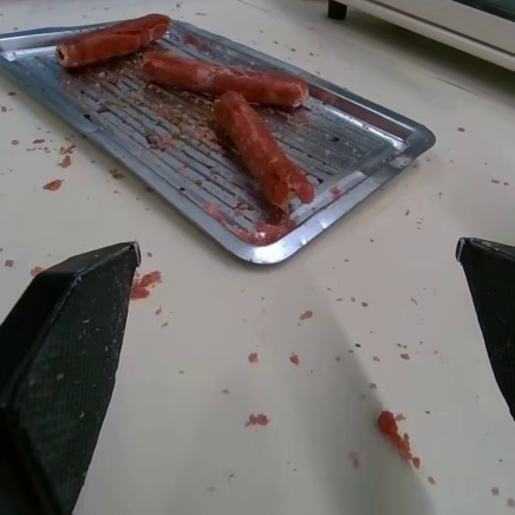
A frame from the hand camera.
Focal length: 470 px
> Find the distance between the shiny ridged metal tray at pixel [351, 143] and the camera. Give it in centimetres. No need to be exact. Answer in JSON.
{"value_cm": 26}
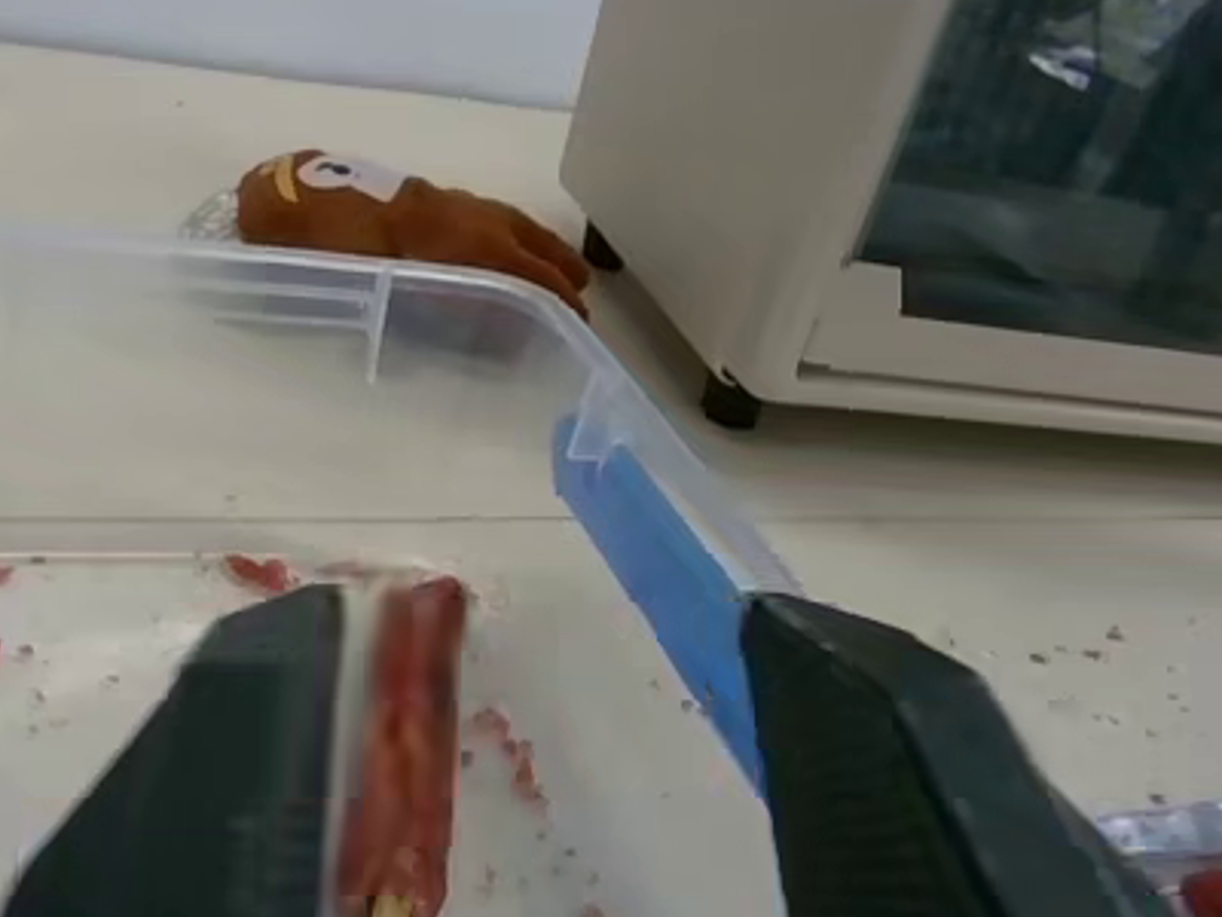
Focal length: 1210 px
> Find the distance between the sausage at pixel [395, 842] and the camera. Give it in centimetres. No need to be exact. Answer in JSON.
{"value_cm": 19}
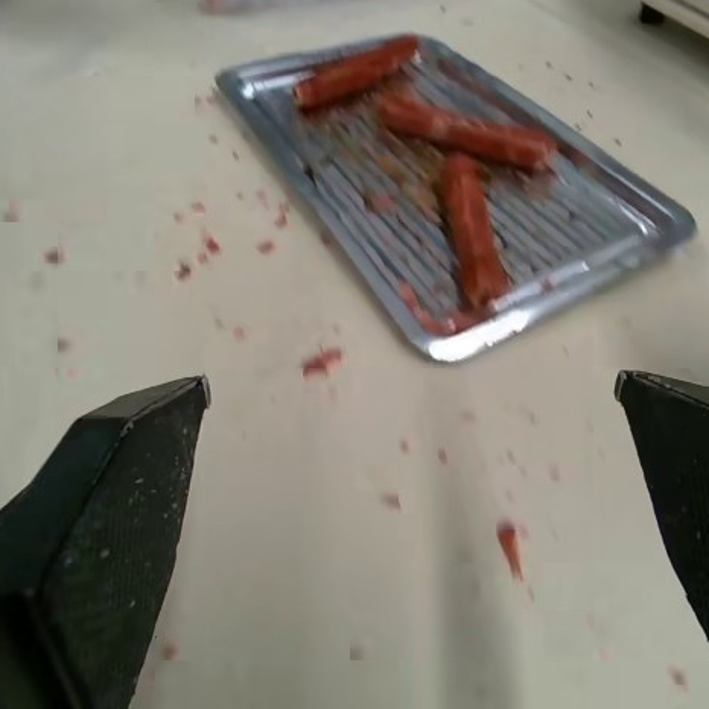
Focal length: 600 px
> Find the distance between the shiny ridged metal tray at pixel [578, 225] and the camera. Give it in centimetres. No need to be exact. Answer in JSON.
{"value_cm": 27}
